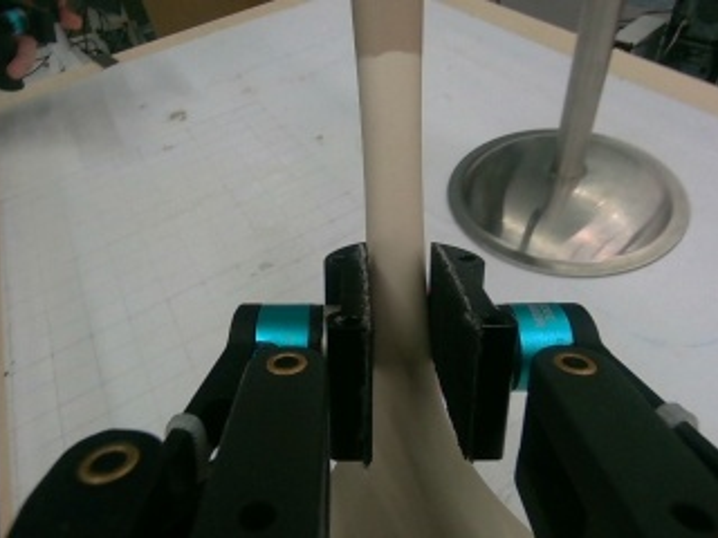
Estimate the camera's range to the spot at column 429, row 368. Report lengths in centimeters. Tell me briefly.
It's roughly 10.0 cm from the lens.
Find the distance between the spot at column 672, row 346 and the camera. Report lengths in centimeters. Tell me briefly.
Maybe 24.0 cm.
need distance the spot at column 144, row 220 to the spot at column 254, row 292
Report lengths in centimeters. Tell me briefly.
Around 12.4 cm, point to point.
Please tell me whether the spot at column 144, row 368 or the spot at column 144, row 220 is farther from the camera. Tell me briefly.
It's the spot at column 144, row 220.
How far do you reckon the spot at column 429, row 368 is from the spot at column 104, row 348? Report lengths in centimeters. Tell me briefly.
Straight line: 24.5 cm.
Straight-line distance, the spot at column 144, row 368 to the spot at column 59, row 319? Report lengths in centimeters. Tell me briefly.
Close to 8.0 cm.
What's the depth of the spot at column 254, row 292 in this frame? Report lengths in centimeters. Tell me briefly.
Roughly 29.6 cm from the viewpoint.
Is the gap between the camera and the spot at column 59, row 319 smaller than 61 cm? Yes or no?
yes
